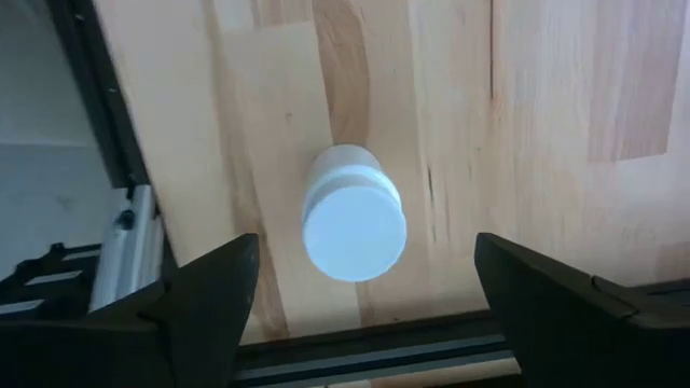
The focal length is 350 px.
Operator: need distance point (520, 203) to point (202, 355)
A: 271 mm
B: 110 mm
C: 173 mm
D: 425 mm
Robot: C
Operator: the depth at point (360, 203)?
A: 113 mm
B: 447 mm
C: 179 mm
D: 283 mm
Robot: A
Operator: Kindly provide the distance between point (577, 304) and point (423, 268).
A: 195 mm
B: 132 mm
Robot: B
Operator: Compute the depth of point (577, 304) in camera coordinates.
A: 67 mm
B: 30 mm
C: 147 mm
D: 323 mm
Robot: A
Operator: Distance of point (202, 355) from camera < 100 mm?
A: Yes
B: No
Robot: A
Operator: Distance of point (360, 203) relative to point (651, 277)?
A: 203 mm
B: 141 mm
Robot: A
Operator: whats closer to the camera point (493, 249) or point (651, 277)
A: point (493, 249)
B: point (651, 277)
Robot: A
